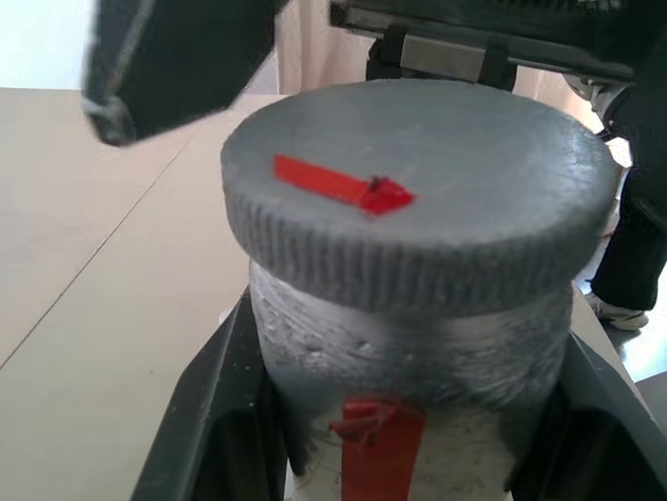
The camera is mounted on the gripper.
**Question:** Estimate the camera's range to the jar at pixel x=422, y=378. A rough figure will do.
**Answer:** 5 cm

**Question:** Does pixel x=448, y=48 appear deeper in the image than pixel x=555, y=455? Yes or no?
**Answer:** yes

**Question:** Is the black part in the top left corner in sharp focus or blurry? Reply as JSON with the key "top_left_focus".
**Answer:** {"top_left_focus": "blurry"}

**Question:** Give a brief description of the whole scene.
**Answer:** A grey cylindrical container with a round lid and red tape markings is seen close up between black gripper parts. Behind it is a pale beige surface with a dark seam line. In the background on the right, part of a person in dark trousers and light shoes can be seen.

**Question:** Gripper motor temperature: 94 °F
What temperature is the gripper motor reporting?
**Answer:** The gripper motor is reporting 94 °F.

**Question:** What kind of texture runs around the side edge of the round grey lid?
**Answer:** Fine vertical ridges

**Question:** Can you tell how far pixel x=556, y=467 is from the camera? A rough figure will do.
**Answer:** 6 cm

